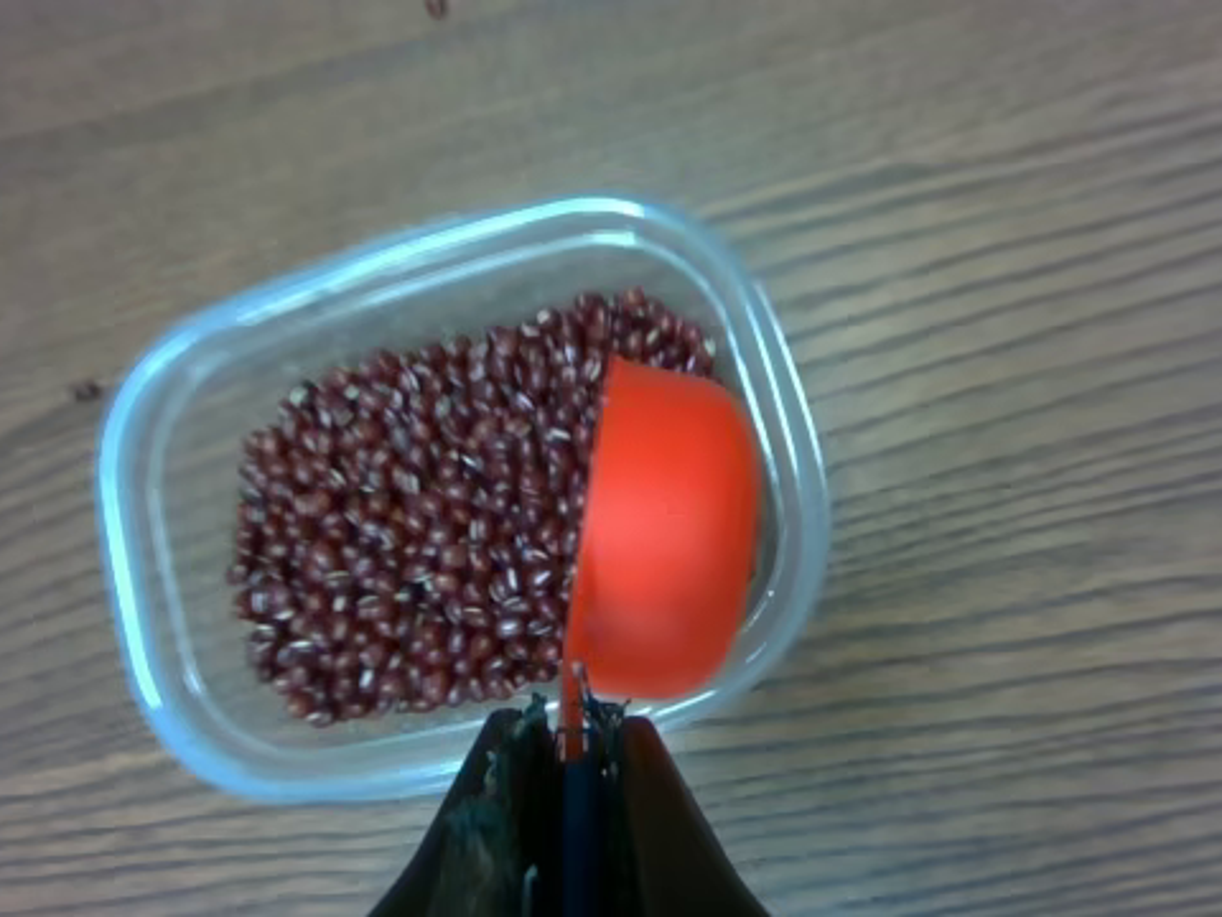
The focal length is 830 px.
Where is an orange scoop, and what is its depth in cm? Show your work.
Location: (673, 487)
Edge pixels: (645, 696), (690, 378)
Size in the image = √((690 − 645)² + (696 − 378)²) = 321 px
Real size ≈ 5.3 cm
Depth = focal length × real size ÷ size in the image = 830 × 5.3 ÷ 321 = 13.7 cm
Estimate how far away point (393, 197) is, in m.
0.265
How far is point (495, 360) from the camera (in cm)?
21.8
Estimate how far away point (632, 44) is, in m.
0.257
